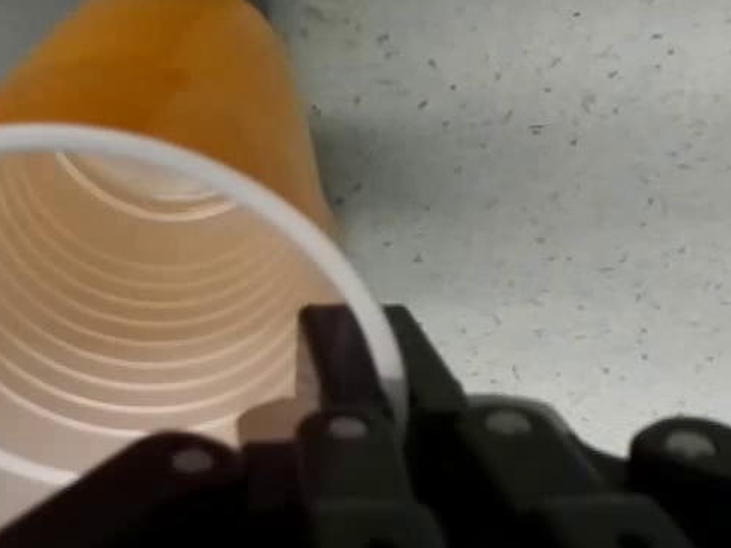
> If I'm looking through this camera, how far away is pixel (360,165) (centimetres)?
It's about 31.5 cm away.
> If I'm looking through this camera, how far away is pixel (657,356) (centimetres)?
It's about 38.1 cm away.
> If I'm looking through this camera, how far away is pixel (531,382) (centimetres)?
It's about 37.8 cm away.
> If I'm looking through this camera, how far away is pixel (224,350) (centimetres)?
It's about 21.5 cm away.
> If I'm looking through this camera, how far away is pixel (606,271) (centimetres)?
It's about 35.4 cm away.
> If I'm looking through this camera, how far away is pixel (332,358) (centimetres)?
It's about 14.4 cm away.
